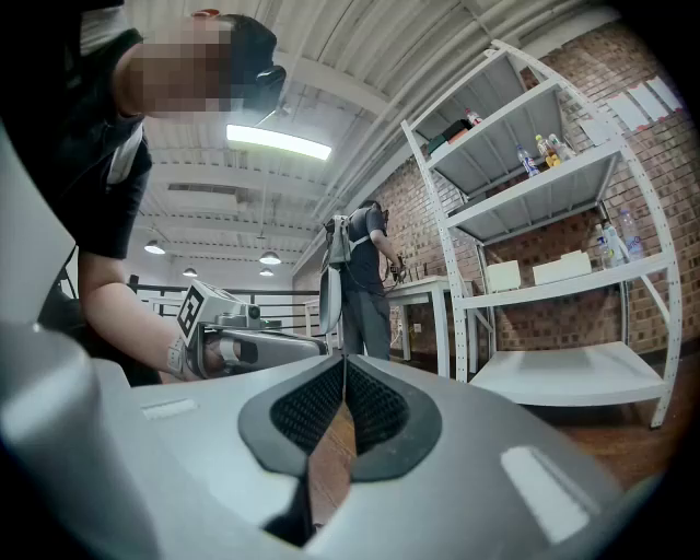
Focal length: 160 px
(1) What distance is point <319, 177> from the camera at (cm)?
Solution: 256.8 centimetres
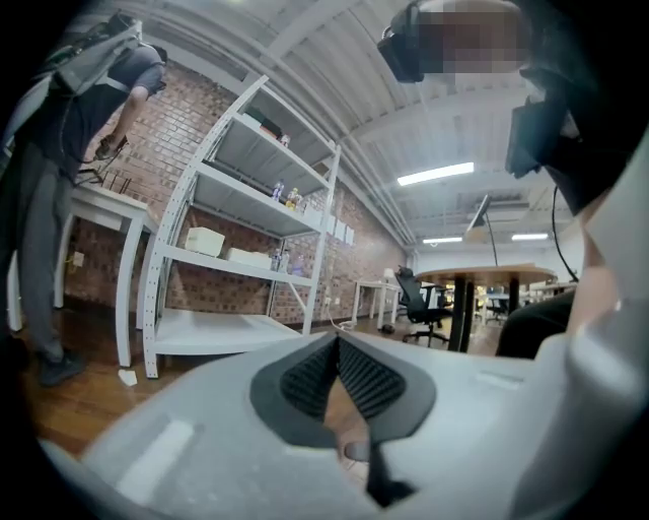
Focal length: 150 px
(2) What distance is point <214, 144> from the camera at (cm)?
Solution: 95.0 centimetres
